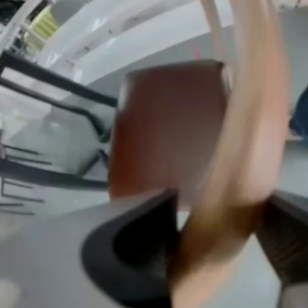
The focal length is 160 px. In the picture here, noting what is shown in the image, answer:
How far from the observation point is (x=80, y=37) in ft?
3.048

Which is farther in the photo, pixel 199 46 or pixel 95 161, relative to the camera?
pixel 95 161

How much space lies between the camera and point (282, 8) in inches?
27.57

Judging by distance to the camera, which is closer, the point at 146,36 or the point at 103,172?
the point at 103,172

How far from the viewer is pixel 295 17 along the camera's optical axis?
0.505 meters

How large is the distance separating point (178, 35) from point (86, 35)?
0.726m

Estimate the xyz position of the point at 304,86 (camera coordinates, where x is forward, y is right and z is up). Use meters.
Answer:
(0.517, 0.722, 0.300)

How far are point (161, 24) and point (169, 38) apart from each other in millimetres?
263

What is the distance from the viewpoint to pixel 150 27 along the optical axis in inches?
51.15

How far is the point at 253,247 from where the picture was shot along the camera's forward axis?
605 mm

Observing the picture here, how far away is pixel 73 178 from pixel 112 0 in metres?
1.110

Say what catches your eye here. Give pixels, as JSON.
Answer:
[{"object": "rail", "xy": [238, 92]}]

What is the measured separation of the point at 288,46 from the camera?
553mm

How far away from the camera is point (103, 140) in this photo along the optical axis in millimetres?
1064

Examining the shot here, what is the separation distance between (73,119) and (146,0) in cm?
103.7

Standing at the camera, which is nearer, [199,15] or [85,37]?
[85,37]

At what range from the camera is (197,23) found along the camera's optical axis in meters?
1.062

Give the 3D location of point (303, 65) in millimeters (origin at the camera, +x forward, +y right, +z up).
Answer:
(511, 754, 435)
